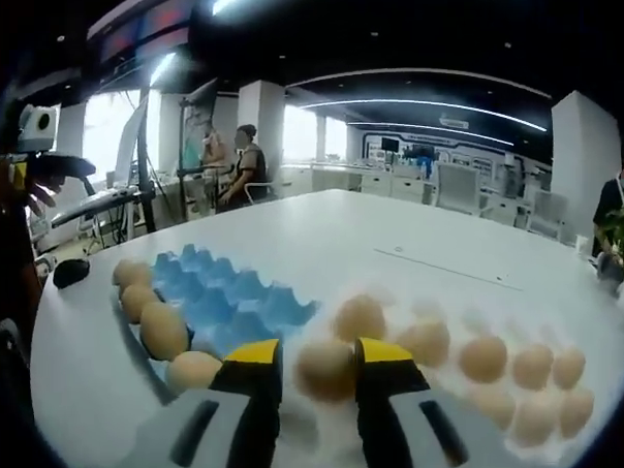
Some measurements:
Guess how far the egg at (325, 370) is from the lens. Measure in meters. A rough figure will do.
0.11 m
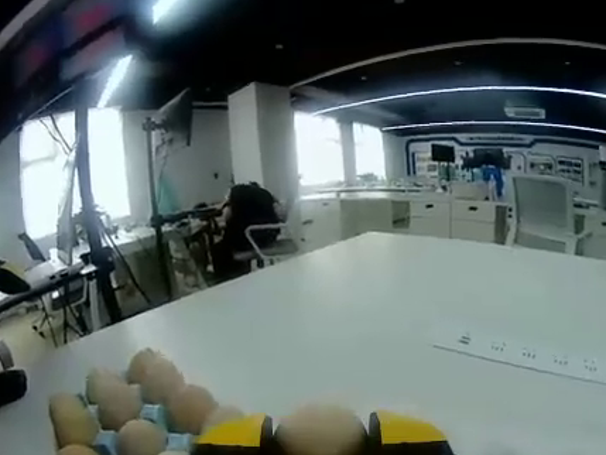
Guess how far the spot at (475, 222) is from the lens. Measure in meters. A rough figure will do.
2.14 m
